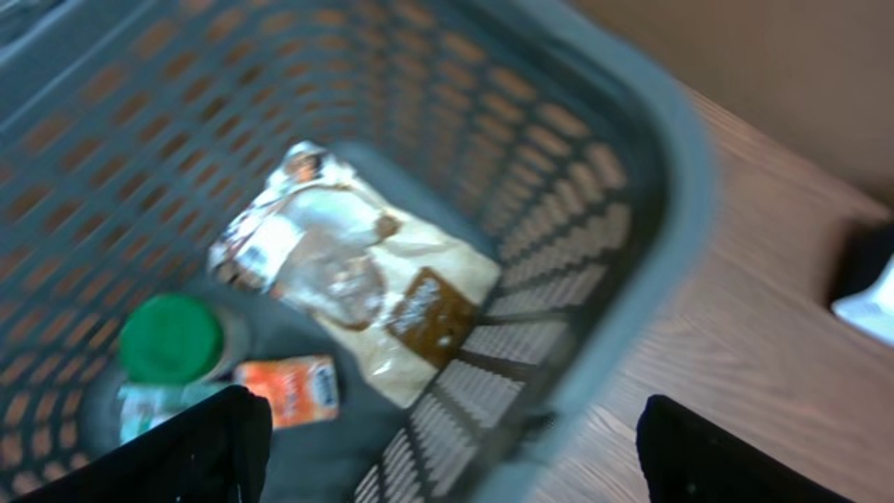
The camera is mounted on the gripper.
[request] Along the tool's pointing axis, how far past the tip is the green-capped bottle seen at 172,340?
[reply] 19.3 cm.
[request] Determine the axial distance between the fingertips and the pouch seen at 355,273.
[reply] 27.9 cm.
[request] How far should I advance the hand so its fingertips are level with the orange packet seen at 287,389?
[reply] 20.4 cm.
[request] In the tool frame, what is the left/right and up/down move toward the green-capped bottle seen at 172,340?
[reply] 19.9 cm left; 12.7 cm down.
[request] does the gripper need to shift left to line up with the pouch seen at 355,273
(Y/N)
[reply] Y.
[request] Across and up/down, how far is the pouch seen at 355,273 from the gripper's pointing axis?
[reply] 8.1 cm left; 11.9 cm down.
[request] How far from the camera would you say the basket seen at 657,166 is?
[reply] 20.5 cm.
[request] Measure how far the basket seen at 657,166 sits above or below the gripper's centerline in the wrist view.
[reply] 1.7 cm up.
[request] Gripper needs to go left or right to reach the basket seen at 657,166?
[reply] Right.
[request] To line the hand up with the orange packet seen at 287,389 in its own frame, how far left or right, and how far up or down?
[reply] 12.8 cm left; 18.3 cm down.
